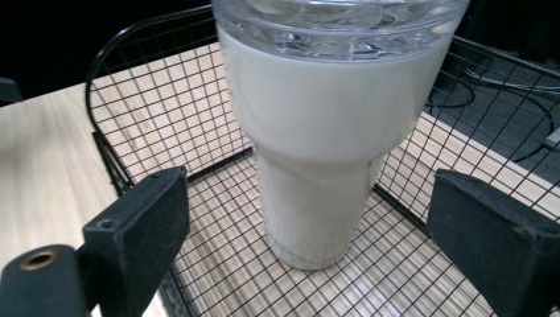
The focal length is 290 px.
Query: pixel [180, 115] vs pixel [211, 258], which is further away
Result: Pixel [180, 115]
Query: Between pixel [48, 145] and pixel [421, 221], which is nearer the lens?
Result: Pixel [421, 221]
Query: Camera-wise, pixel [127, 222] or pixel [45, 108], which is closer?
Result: Pixel [127, 222]
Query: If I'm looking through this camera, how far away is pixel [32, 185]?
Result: 31.0 cm
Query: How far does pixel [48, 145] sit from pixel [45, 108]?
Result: 8.9 cm
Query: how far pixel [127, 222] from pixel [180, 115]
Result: 35.2 cm
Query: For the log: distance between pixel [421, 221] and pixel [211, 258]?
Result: 19.2 cm
